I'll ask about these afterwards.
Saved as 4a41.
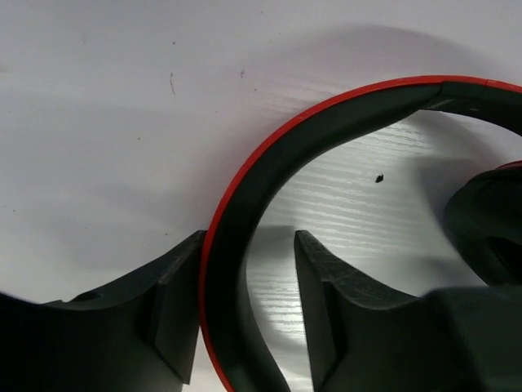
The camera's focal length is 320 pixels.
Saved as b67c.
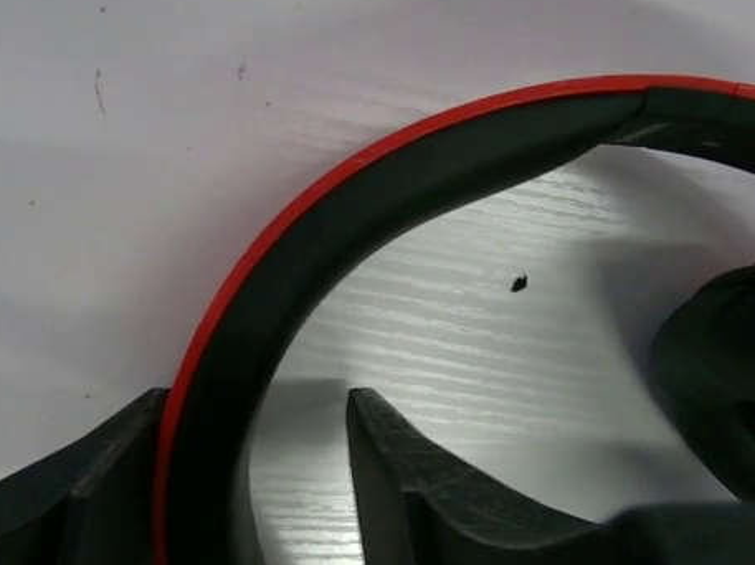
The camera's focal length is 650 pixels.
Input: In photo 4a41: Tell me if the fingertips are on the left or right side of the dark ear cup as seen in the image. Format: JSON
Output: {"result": "left"}
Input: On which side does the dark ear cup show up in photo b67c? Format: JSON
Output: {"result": "right"}
